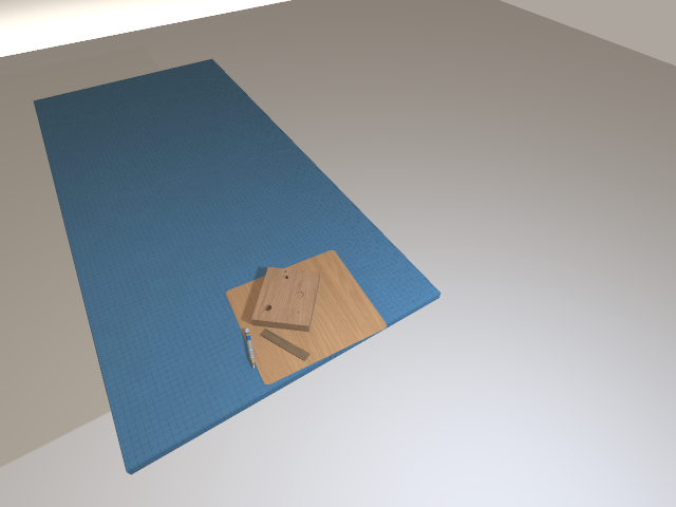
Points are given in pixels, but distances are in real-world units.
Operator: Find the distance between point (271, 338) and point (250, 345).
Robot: roughly 55mm
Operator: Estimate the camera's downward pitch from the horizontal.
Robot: roughly 48°
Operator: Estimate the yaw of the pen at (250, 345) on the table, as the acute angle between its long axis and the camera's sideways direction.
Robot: roughly 72°
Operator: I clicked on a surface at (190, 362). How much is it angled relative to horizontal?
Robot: roughly 0°
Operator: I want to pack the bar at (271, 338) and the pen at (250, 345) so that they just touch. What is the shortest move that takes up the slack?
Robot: roughly 26mm
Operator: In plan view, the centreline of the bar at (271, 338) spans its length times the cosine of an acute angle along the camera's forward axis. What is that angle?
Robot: roughly 59°
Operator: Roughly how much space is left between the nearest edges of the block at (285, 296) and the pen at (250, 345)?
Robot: roughly 17mm
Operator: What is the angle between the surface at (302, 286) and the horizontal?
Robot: roughly 2°
